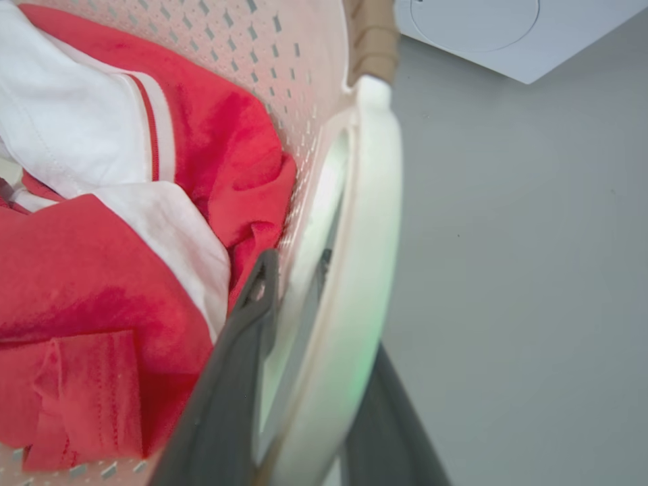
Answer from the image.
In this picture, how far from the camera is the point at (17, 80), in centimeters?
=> 17.3 cm.
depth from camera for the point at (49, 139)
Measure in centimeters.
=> 17.7 cm.
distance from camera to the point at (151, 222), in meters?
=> 0.159 m.
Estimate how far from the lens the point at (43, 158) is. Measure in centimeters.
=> 17.8 cm.
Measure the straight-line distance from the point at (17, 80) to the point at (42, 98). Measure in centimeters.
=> 2.0 cm.
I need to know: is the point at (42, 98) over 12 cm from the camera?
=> Yes.
